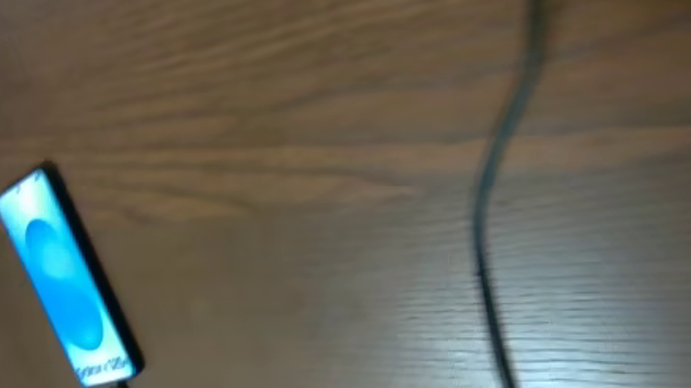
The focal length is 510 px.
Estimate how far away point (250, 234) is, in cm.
29.4
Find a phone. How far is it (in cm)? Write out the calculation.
Position in the image: (35, 205)
Edge pixels: (22, 179), (113, 380)
Span in the image = √((113 - 22)² + (380 - 179)²) = 221 px
Real span ≈ 15.5 cm
Distance from the camera = focal length × real span / span in the image = 510 × 15.5 / 221 = 35.8 cm
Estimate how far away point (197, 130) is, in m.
0.289
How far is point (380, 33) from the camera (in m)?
0.232
